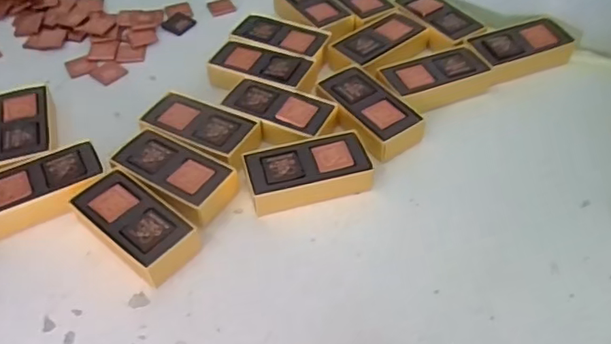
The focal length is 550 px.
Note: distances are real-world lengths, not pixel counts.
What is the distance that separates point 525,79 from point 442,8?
155 mm

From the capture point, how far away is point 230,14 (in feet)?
2.423

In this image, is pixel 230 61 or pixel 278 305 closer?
pixel 278 305

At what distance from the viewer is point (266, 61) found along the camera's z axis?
0.618m

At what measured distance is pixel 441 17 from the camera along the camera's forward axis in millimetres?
664

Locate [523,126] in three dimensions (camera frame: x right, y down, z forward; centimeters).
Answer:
(22.1, -4.6, 55.4)

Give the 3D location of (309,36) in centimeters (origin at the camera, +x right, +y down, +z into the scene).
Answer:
(0.5, -16.1, 64.7)

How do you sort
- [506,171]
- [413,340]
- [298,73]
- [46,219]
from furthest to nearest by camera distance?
[298,73], [506,171], [46,219], [413,340]

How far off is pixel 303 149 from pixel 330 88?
0.312 ft

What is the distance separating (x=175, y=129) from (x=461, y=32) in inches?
13.79

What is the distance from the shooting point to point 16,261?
47.8cm

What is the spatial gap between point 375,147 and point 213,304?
0.213 metres

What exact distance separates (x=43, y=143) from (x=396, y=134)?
34.8 centimetres

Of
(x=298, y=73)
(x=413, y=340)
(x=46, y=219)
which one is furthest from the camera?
(x=298, y=73)

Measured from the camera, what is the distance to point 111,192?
0.494m

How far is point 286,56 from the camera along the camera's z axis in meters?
0.623

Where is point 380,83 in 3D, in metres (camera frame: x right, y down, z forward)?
(0.081, -0.095, 0.586)

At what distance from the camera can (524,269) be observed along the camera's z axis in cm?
46.1

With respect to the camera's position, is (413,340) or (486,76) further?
(486,76)

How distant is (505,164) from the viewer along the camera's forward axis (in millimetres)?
540

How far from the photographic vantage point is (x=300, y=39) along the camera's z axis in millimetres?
642

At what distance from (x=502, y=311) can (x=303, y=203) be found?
0.191 m

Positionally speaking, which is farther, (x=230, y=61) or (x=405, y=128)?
(x=230, y=61)
